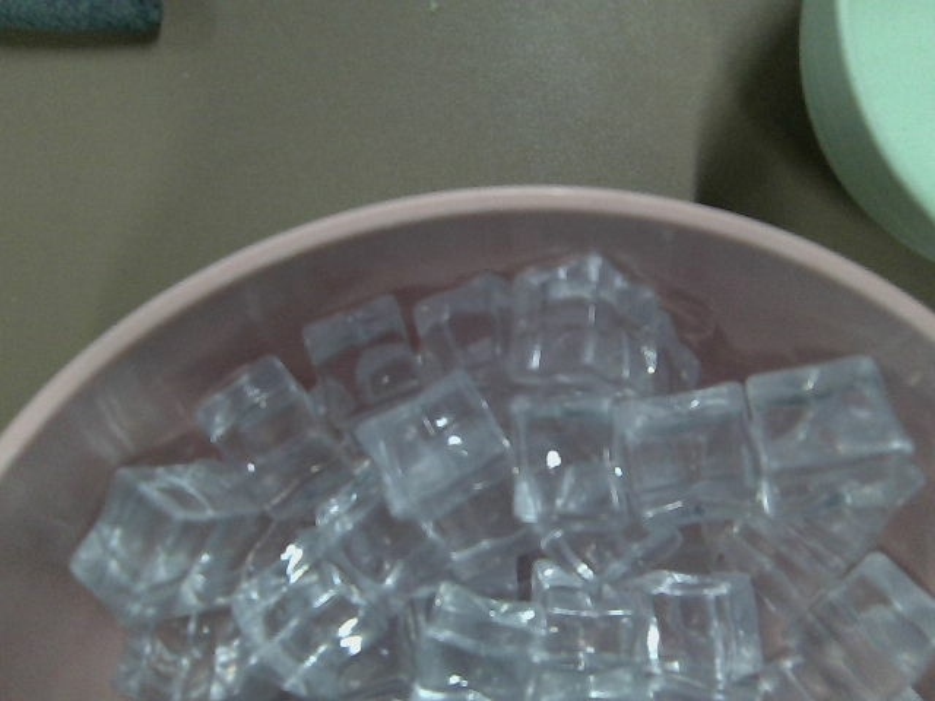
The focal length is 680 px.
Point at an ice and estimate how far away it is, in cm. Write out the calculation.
Pixel: (167, 546)
Edge pixels: (106, 504), (238, 579)
Apparent size = sqrt((238 - 106)^2 + (579 - 504)^2) = 152 px
Physical size: about 3.2 cm
Distance from the camera = focal length * physical size / apparent size = 680 * 3.2 / 152 = 14.3 cm
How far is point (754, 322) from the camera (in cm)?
12.6
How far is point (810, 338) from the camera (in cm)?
12.2
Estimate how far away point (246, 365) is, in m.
0.132
